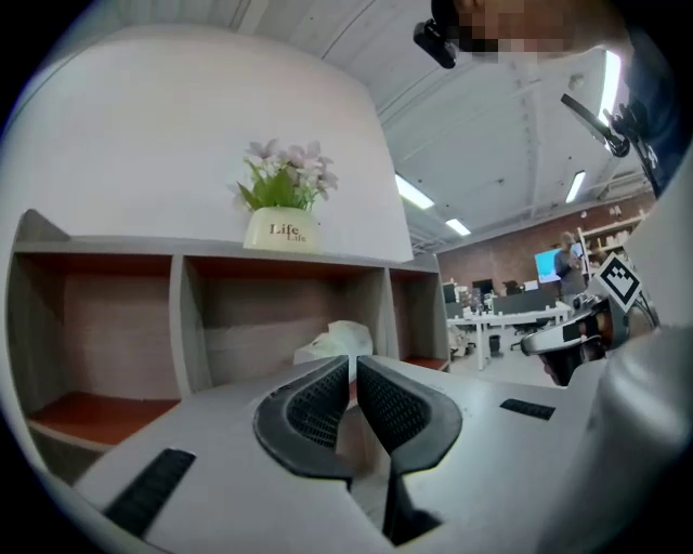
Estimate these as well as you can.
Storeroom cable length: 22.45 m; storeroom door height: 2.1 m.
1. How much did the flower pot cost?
Can't tell from the photo.
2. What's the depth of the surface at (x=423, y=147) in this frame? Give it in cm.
162 cm
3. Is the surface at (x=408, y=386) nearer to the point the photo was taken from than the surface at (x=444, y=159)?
yes
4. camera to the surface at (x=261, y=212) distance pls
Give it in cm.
21 cm
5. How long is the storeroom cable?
22.45 m
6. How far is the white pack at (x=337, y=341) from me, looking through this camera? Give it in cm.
26 cm
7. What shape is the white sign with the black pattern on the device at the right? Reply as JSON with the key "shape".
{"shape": "diamond"}
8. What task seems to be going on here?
A gripper seems to be reaching toward a pale item in the shelf's middle compartment, perhaps to pick it up.
